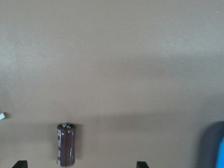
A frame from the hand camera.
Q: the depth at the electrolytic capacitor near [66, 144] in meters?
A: 0.271 m
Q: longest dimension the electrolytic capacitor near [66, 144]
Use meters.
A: 0.066 m
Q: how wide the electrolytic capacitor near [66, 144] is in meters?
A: 0.026 m
